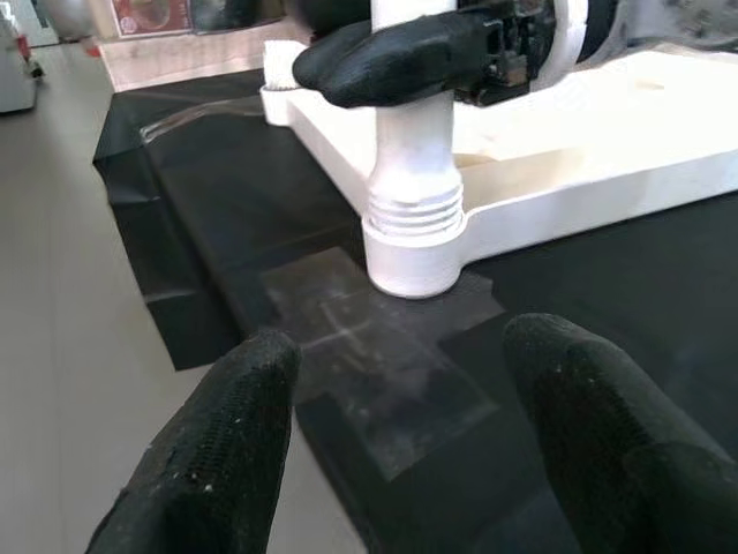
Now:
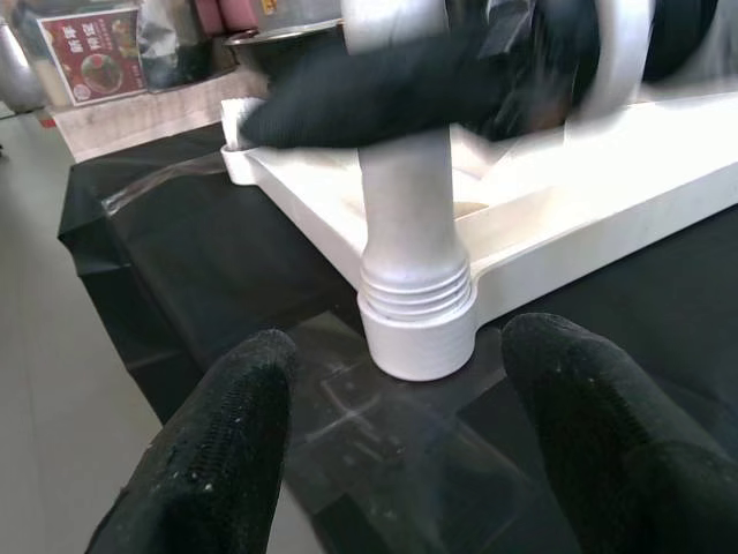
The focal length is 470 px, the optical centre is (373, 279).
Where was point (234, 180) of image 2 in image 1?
[269, 120]
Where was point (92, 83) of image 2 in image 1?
[140, 17]
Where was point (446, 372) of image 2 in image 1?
[431, 291]
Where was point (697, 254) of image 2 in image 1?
[675, 228]
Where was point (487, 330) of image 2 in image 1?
[472, 266]
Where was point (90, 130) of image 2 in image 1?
[133, 64]
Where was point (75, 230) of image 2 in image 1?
[110, 157]
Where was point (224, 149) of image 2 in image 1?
[262, 89]
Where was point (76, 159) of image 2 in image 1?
[116, 90]
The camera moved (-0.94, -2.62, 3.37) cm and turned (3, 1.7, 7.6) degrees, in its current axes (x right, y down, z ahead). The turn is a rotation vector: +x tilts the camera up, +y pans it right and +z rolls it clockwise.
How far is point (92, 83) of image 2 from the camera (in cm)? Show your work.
Same point in image 1: (140, 17)
Lens distortion: small
With the camera's turn undone = (140, 17) rotated by (-3, -1.7, -7.6) degrees = (98, 78)
Disparity in x = 98 - 92 = 6 px, too small to triangulate
Estimated depth ≈ 106.6 cm
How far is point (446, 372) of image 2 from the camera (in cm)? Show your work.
Same point in image 1: (431, 291)
Lens distortion: small
With the camera's turn undone = (431, 291) rotated by (-3, -1.7, -7.6) degrees = (420, 309)
Disparity in y = 309 - 372 = -63 px
Pixels from centre = 309 - 279 = 30 px
Depth = (focal length * move down - pixels from centre * move ahead) / disparity = (470 * (-2.62) - 30 * 3.37) / (-63) = (-1231.4 - 101.1) / (-63) = -1332.5 / (-63) = 21.2 cm
